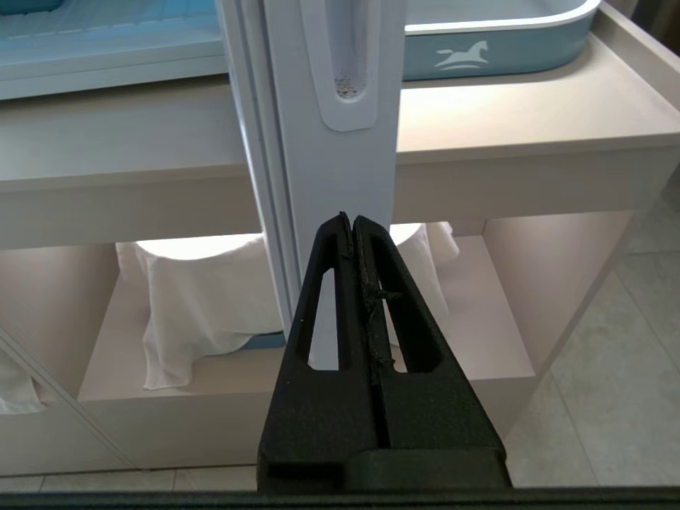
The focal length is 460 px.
Q1. Say which is more distant from the camera: the spot at pixel <190, 95> or the spot at pixel <61, 401>. Reply in plain English.
A1. The spot at pixel <61, 401> lies farther out.

Q2. distance camera the spot at pixel <678, 197>
Report lengths in metres. No need to be exact. Reply in plain English.
A2. I'd estimate 1.67 m.

Q3. From the spot at pixel <100, 404>, how far is the spot at pixel <254, 273>? Report lengths in metres. No need to be exact. Reply in plain English.
A3. Roughly 0.40 m.

Q4. What's the spatial distance between the spot at pixel <469, 316> and the spot at pixel <216, 330>? Report lengths in metres. No need to be exact. Reply in plain English.
A4. Somewhere around 0.48 m.

Q5. Measure the spot at pixel <61, 401> to the spot at pixel <190, 95>, straight line. Report lengths in metres. No need to be exact. Reply in plain English.
A5. It comes to 0.62 m.

Q6. What depth does the camera see the spot at pixel <100, 404> at? Report lengths in metres. No need to be exact. Reply in plain English.
A6. 0.81 m.

Q7. Checking: how far is the spot at pixel <216, 330> from my camera right now? Report lengths in metres. No need to be exact. Reply in plain English.
A7. 0.79 m from the camera.

